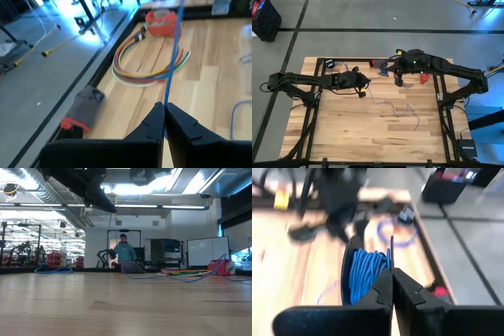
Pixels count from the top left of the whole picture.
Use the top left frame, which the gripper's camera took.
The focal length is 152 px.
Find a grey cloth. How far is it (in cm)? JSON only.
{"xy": [87, 104], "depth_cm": 35.3}
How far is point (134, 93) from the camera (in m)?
0.397
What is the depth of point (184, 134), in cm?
6.2
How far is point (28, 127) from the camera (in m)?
1.527
